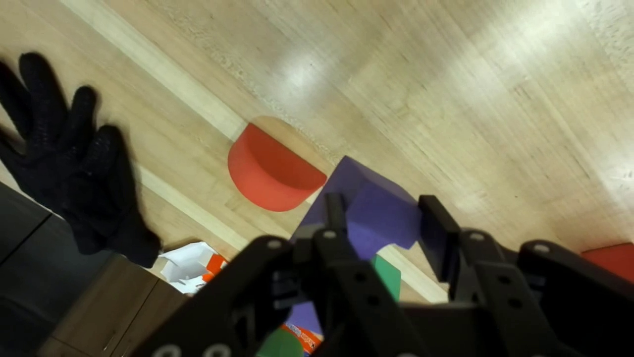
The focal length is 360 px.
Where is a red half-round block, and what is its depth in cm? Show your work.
Position in the image: (276, 179)
Edges: (231, 147), (304, 199)
Size in pixels = √((304 - 231)² + (199 - 147)²) = 90 px
Physical size ≈ 7.3 cm
Depth = focal length × physical size / size in pixels = 360 × 7.3 / 90 = 29.2 cm
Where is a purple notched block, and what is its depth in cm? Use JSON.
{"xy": [384, 214], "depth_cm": 16.1}
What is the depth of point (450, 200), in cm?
29.6
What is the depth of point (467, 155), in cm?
26.5
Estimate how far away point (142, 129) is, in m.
0.327
